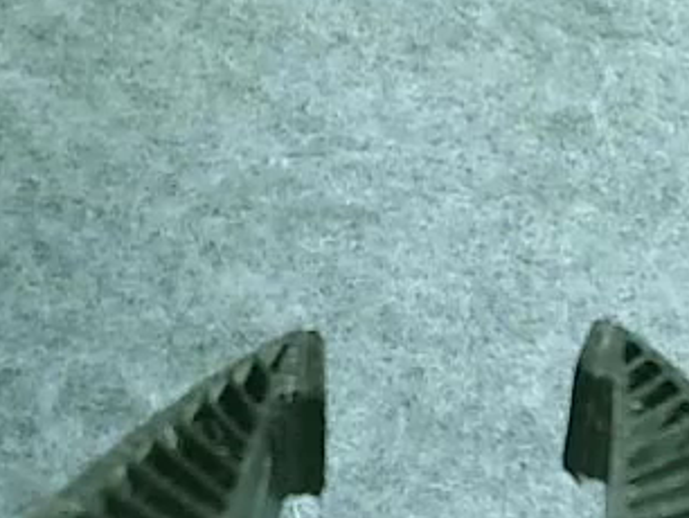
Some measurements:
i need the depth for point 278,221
0.213 meters
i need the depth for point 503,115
0.229 meters
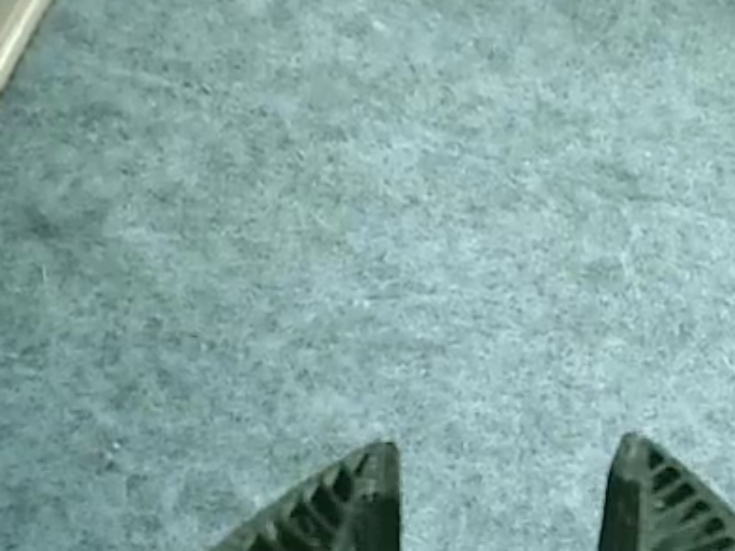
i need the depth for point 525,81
0.251 meters
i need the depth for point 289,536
0.107 meters
